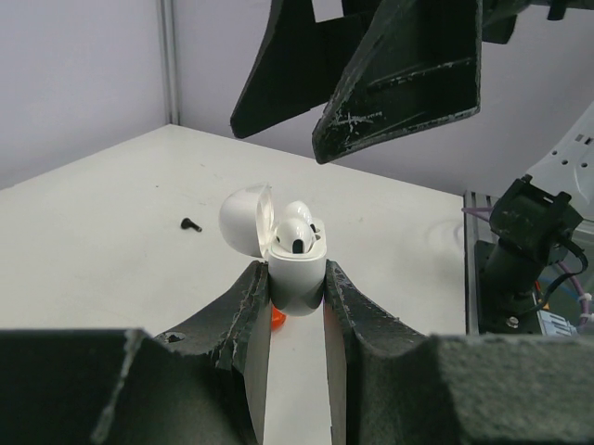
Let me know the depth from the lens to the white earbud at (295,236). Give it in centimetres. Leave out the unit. 12.3
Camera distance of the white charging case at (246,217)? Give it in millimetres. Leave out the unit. 124
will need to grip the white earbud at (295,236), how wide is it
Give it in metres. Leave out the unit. 0.013
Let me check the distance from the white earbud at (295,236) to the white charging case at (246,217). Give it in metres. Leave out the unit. 0.018
